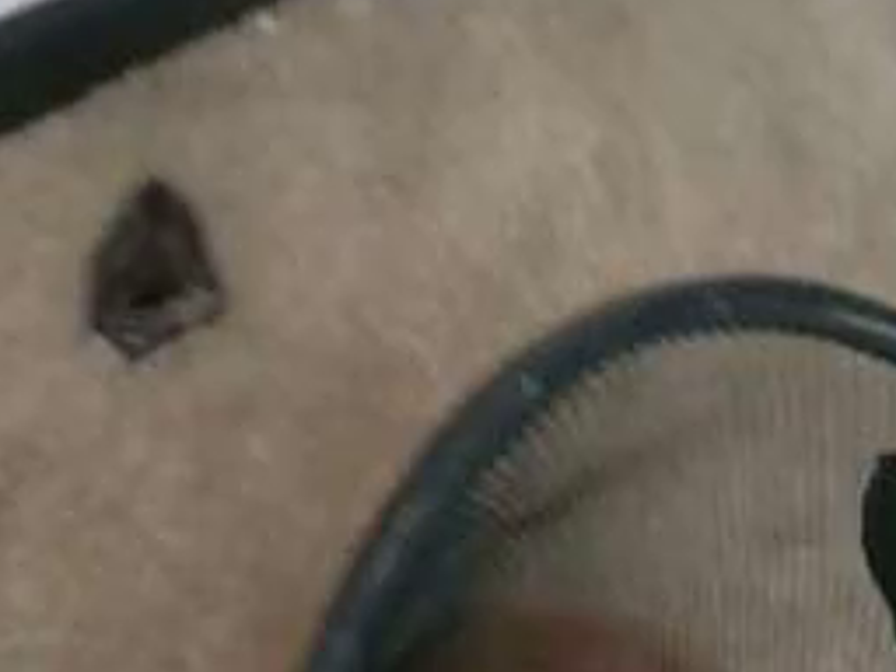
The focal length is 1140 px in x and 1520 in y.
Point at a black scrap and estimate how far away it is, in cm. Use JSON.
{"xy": [159, 288], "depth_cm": 46.9}
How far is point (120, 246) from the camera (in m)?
0.47
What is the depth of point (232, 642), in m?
0.44
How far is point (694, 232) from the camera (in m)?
0.58
